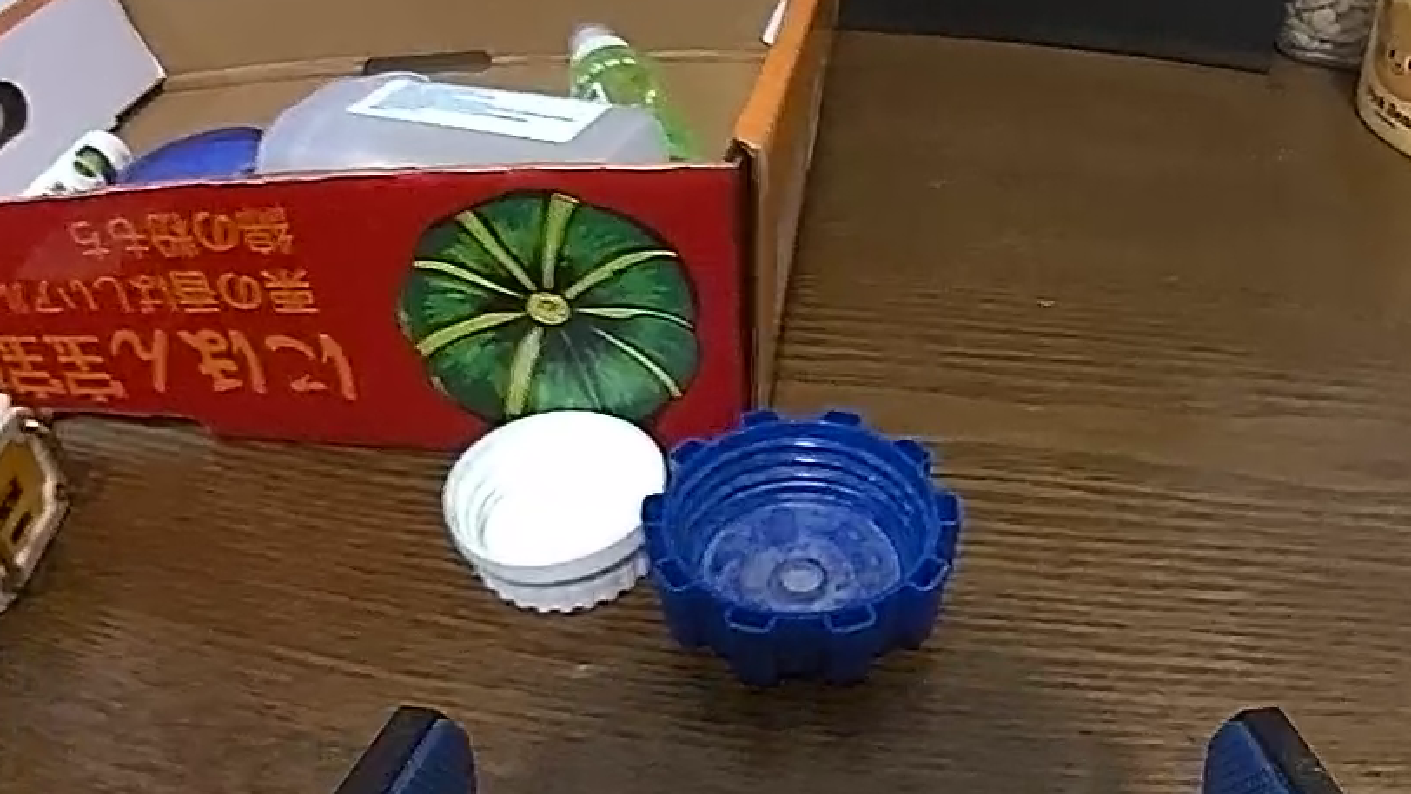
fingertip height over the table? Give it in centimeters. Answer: 3.6 cm
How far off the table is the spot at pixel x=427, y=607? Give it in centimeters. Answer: 0.0 cm
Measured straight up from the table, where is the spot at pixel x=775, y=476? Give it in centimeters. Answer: 1.9 cm
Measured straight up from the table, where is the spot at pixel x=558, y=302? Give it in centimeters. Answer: 4.2 cm
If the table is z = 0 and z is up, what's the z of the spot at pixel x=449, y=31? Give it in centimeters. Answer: 1.7 cm
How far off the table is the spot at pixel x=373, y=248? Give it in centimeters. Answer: 5.4 cm
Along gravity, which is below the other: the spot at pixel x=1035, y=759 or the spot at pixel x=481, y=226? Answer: the spot at pixel x=1035, y=759
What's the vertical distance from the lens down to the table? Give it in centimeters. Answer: 14.8 cm
